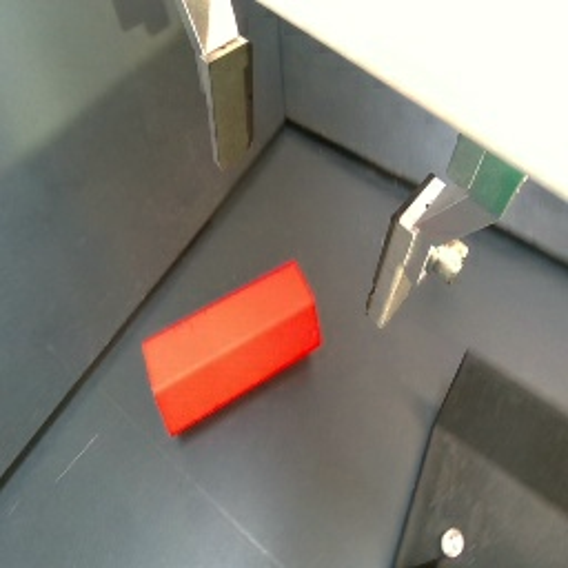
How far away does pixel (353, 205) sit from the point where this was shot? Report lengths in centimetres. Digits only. 31
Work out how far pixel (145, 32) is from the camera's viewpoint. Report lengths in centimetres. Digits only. 26
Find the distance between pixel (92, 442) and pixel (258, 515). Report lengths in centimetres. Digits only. 11
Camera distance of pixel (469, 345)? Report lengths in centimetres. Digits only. 25
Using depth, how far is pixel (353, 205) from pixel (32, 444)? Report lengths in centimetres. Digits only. 27
